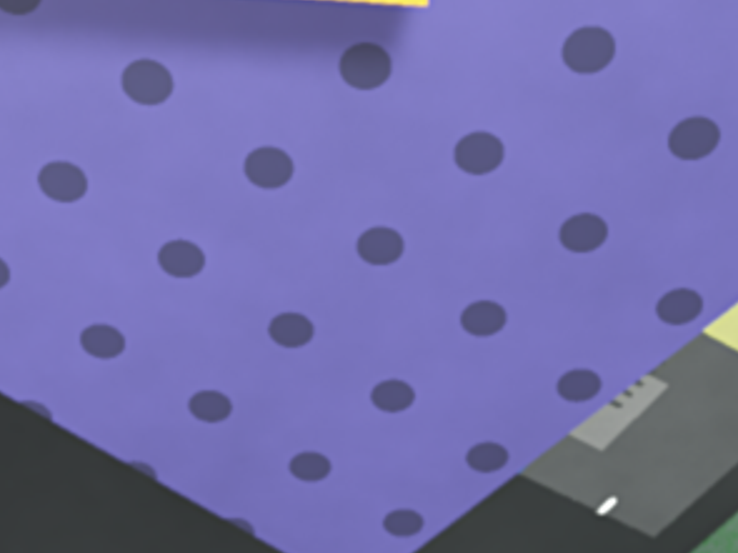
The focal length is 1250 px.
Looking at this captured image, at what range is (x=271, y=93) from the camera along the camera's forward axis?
1.324ft

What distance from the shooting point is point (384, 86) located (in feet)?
1.32

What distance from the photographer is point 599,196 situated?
0.43 metres

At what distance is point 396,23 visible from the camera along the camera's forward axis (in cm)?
38.9

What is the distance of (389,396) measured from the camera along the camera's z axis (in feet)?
1.58

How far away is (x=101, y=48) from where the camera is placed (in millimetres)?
393

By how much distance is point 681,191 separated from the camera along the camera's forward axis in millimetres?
428
